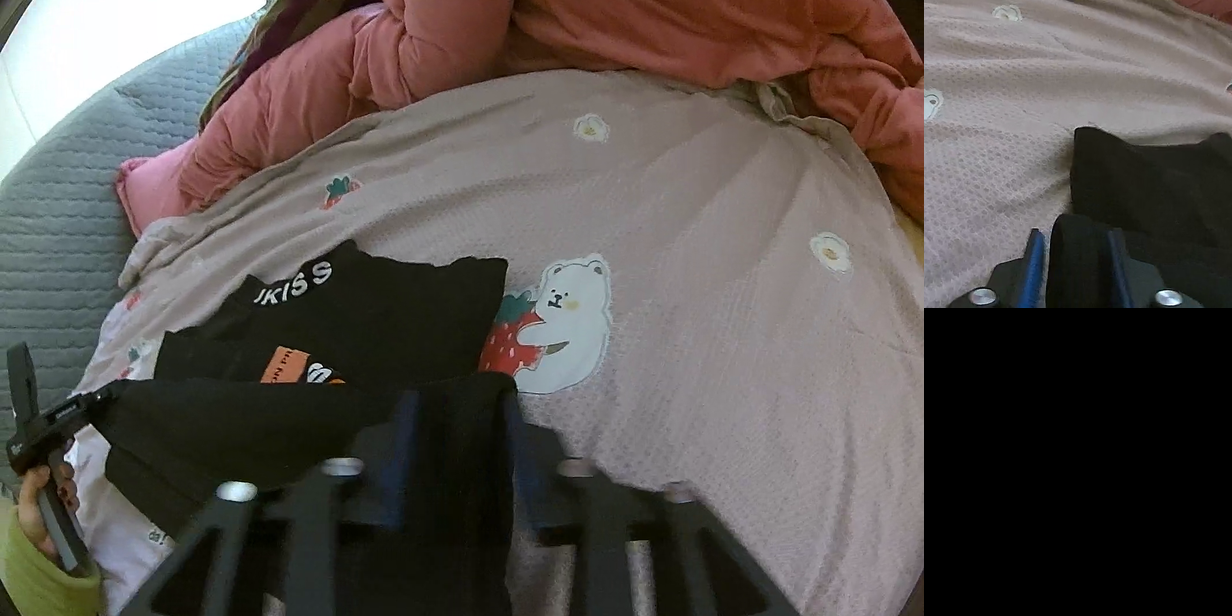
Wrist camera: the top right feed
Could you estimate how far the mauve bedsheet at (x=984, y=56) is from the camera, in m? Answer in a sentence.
The camera sees the mauve bedsheet at (x=984, y=56) at a depth of 0.250 meters.
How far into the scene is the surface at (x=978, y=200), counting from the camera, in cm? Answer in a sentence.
The surface at (x=978, y=200) lies at roughly 17.5 centimeters from the camera.
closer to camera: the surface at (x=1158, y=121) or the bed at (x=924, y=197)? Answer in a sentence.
Of the surface at (x=1158, y=121) and the bed at (x=924, y=197), nearest the camera position is the bed at (x=924, y=197).
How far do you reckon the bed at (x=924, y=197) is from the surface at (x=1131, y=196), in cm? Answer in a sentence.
Measured point to point, the bed at (x=924, y=197) and the surface at (x=1131, y=196) are 12.2 centimeters apart.
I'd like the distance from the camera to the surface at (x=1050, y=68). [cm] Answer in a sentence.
The z-distance from the camera to the surface at (x=1050, y=68) is 25.7 centimeters.
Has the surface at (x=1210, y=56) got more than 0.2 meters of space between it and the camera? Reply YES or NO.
YES
